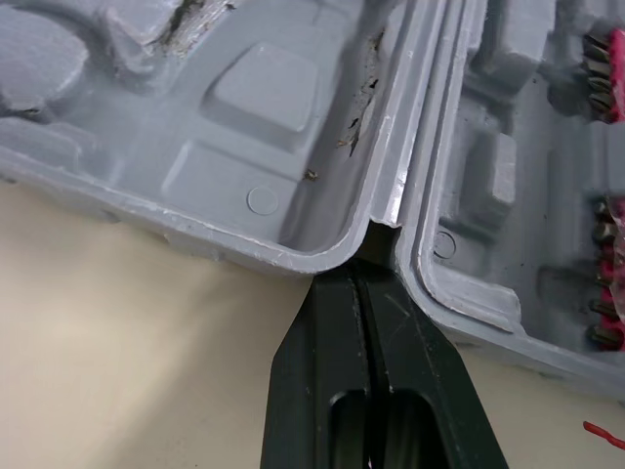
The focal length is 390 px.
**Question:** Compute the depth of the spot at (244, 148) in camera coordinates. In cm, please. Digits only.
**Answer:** 9.6

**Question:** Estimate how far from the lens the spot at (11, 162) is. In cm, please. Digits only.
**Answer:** 6.8

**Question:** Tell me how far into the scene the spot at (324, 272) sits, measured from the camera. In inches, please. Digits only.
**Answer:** 3.3

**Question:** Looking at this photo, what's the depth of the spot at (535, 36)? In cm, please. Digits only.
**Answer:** 12.6

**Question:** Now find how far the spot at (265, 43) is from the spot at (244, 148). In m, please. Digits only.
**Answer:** 0.034

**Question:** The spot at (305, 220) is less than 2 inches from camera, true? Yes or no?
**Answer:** No

